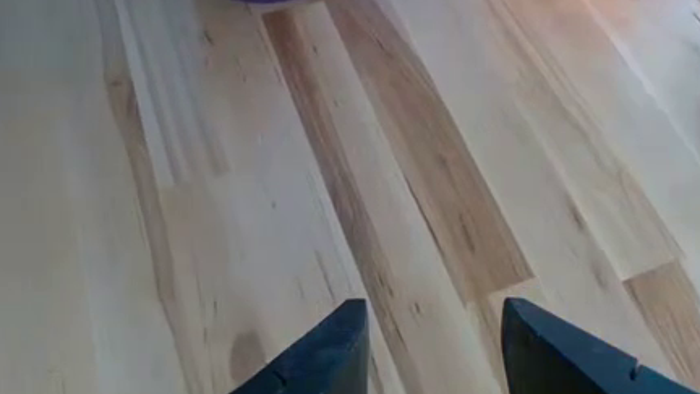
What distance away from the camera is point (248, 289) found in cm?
27.2

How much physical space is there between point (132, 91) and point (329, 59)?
4.81 inches

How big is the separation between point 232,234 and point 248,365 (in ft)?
0.233

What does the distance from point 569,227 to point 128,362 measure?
240 mm

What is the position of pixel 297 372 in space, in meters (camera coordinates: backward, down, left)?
(-0.072, 0.024, 0.007)

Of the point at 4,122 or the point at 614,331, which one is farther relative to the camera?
the point at 4,122

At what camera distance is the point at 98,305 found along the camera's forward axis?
268 millimetres

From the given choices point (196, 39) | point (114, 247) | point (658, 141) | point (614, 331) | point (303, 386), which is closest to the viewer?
point (303, 386)

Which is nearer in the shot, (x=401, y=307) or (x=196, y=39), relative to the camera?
(x=401, y=307)

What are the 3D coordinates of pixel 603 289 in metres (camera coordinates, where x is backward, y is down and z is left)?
(-0.270, 0.050, -0.137)

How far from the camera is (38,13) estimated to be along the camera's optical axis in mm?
364

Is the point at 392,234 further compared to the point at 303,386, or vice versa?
the point at 392,234

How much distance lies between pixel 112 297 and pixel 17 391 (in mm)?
57

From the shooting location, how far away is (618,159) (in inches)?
12.22

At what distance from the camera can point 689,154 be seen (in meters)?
0.313

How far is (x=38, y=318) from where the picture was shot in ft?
0.868

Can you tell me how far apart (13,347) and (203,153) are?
0.134 meters

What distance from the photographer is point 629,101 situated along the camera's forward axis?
333 mm

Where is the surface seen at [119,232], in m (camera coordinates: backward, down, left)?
(-0.287, 0.019, 0.121)

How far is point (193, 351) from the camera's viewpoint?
0.841 feet

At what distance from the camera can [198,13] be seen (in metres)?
0.366

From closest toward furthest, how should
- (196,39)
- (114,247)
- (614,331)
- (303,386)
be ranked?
(303,386), (614,331), (114,247), (196,39)

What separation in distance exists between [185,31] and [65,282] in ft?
0.577
